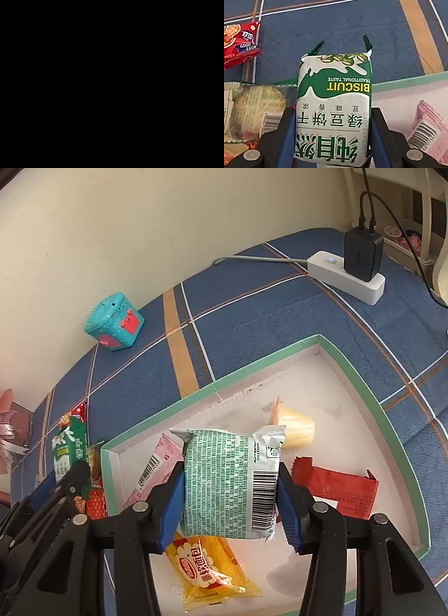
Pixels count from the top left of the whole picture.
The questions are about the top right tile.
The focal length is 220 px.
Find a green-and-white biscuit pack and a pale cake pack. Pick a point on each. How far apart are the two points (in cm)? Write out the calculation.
Green-and-white biscuit pack: pixel (334, 109), depth: about 11.0 cm
Pale cake pack: pixel (245, 109), depth: about 18.7 cm
Difference in the image plane: about 8.2 cm
Depth difference = 18.7 - 11.0 = 7.7 cm
Straight-line distance = sqrt(difference in the image plane^2 + depth difference^2) = sqrt(8.2^2 + 7.7^2) = 11.2 cm
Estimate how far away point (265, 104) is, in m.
0.192
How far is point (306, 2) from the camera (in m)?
0.300
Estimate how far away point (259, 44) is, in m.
0.265
